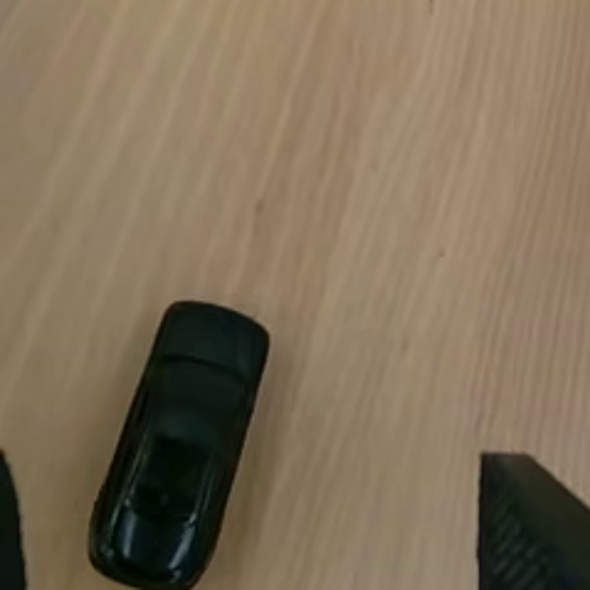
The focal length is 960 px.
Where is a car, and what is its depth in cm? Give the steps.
Location: (183, 438)
Endpoints: (138, 585), (216, 307)
Apparent size = √((216 − 138)² + (585 − 307)²) = 289 px
Physical size ≈ 6.6 cm
Depth = focal length × physical size / apparent size = 960 × 6.6 / 289 = 21.9 cm
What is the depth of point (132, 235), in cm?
25.0
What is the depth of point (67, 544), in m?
0.217
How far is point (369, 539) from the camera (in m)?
0.233
